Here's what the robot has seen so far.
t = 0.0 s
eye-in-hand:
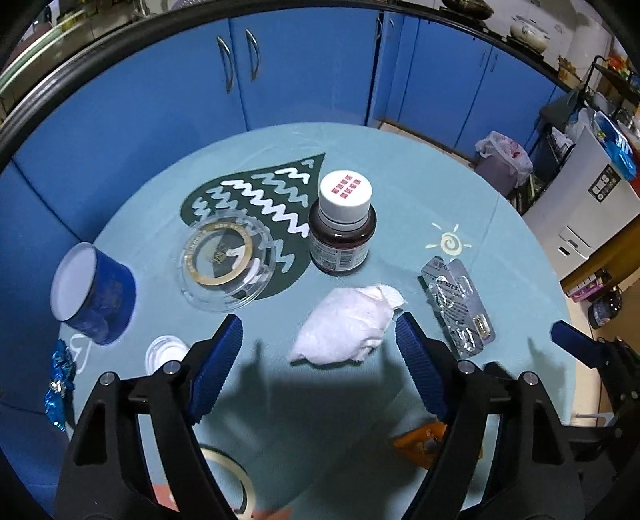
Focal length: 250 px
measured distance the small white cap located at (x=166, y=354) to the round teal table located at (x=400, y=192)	24.9 cm
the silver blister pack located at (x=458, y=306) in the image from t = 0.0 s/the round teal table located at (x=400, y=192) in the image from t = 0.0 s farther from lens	the round teal table
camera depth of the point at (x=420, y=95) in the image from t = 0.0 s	107.1 cm
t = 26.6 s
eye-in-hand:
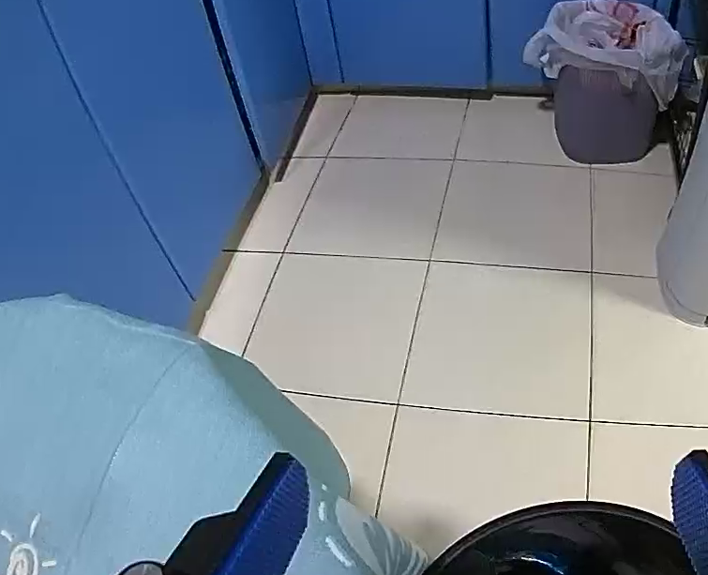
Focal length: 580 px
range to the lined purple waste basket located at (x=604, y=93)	101.0 cm
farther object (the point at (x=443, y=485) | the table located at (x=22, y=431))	the point at (x=443, y=485)
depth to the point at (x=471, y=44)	127.2 cm
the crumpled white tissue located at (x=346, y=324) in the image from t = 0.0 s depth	13.1 cm
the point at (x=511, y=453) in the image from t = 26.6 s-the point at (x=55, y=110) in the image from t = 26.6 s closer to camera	the point at (x=55, y=110) in the image from t = 26.6 s
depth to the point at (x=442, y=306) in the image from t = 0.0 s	16.0 cm
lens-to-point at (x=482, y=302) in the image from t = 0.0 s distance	17.0 cm
